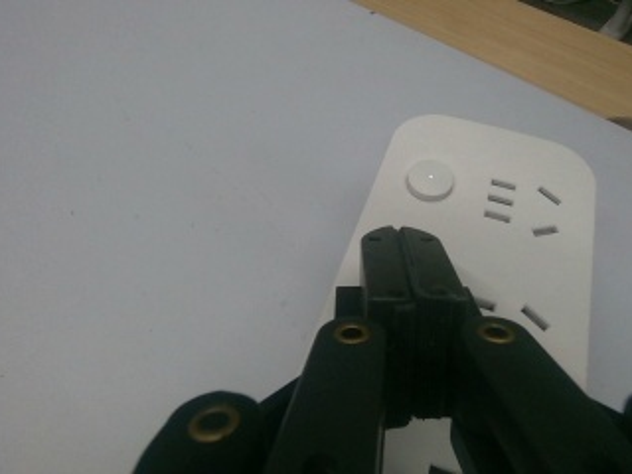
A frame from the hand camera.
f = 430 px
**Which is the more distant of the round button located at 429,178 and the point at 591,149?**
The point at 591,149.

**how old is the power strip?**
Can't tell from the photo.

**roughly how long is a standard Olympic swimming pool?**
It's 50 metres long.

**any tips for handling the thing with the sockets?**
Grip the casing, keep metal out of the slots.

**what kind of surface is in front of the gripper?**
It's a plain, flat, pale grey-blue surface with a wood-coloured strip past its edge.

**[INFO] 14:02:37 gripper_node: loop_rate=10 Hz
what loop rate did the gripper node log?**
10 Hz

